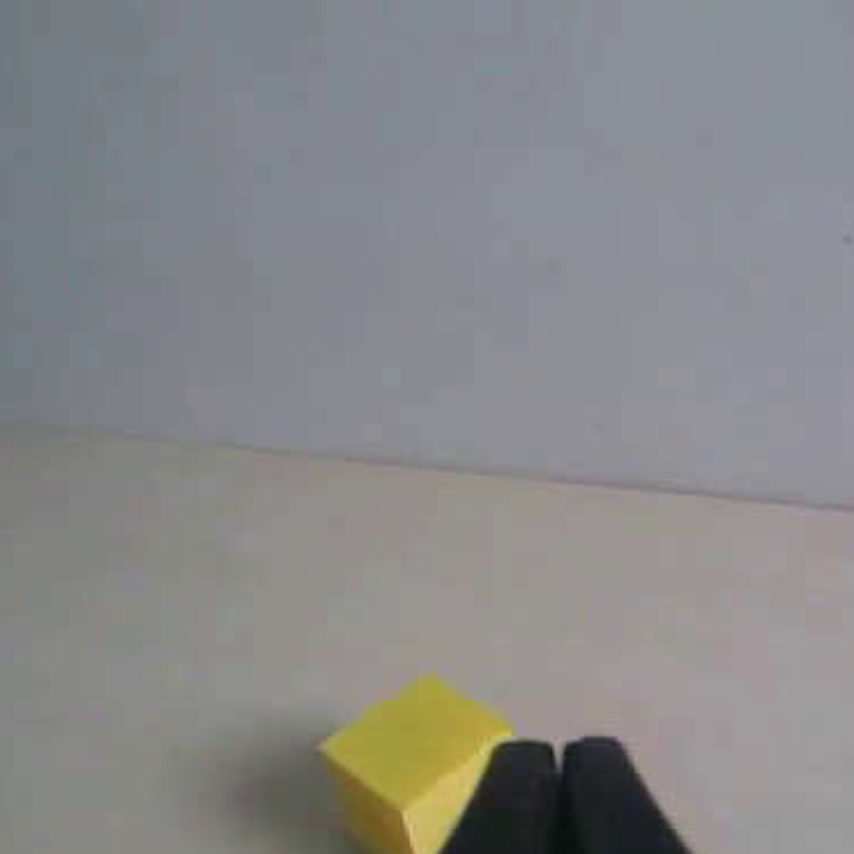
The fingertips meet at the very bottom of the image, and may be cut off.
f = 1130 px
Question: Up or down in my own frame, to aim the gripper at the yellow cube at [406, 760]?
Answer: down

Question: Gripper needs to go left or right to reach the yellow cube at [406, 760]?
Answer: left

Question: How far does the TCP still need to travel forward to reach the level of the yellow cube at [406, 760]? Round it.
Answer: 30cm

